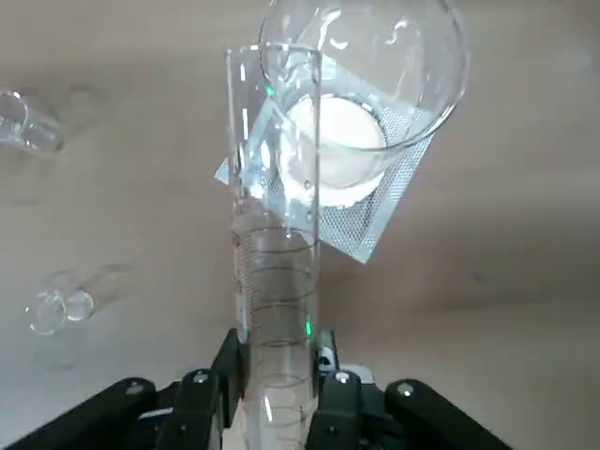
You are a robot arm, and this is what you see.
* **the square gauze near (x=361, y=220) distance from the graduated cylinder near (x=277, y=282):** 16.2 cm
* **farther object (the square gauze near (x=361, y=220) | the point at (x=203, y=104)):** The point at (x=203, y=104)
* **range the point at (x=15, y=367) to the point at (x=553, y=424):** 57.8 cm
* **lens-to-graduated cylinder near (x=277, y=282) distance:** 12.1 cm
* **the point at (x=367, y=392)/the point at (x=15, y=367) farther from lens:** The point at (x=15, y=367)
* **range the point at (x=532, y=111) to the point at (x=566, y=270):** 18.5 cm
